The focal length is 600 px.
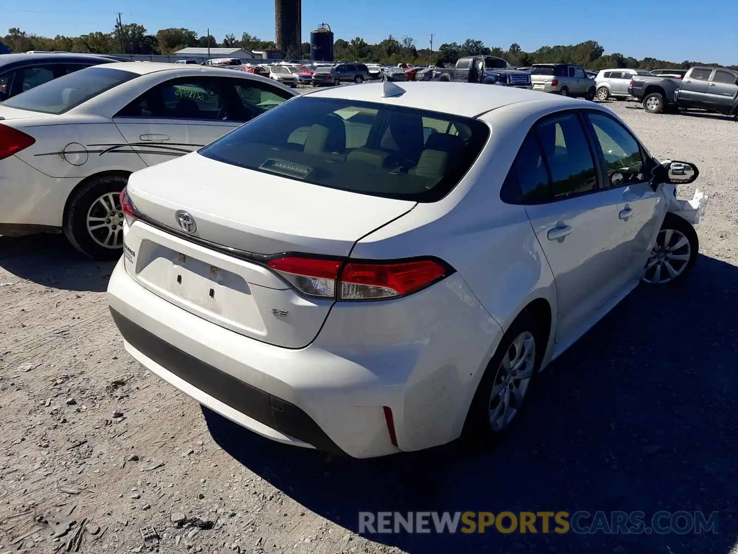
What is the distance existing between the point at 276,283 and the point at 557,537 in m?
1.58

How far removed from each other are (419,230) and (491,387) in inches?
33.7

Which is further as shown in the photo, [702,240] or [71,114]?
[702,240]

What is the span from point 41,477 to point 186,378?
84cm

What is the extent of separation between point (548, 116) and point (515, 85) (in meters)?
27.5

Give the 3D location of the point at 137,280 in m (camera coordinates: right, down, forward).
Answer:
(-1.06, 0.01, 2.73)

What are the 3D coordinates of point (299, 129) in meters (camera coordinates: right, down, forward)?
(-0.37, -0.79, 3.19)

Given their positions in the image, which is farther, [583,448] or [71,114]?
[71,114]

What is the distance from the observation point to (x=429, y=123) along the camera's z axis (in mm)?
2922

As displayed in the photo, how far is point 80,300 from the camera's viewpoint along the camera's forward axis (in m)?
4.42

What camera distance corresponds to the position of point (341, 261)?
2072mm

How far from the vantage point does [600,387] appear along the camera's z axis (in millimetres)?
3600

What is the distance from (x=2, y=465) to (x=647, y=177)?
167 inches

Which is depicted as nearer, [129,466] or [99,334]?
[129,466]

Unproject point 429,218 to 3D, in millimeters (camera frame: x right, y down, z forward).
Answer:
(232, -223, 2281)

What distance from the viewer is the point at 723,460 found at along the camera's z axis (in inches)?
118

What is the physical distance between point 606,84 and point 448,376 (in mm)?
31676

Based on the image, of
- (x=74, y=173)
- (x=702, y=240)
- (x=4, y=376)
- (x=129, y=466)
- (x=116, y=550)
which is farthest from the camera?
(x=702, y=240)

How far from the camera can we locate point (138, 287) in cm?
271

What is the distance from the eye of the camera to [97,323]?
13.3 feet

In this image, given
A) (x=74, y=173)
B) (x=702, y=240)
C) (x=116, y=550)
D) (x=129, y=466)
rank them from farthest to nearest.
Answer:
1. (x=702, y=240)
2. (x=74, y=173)
3. (x=129, y=466)
4. (x=116, y=550)

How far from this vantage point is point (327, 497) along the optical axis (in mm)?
2617

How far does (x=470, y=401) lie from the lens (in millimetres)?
2488
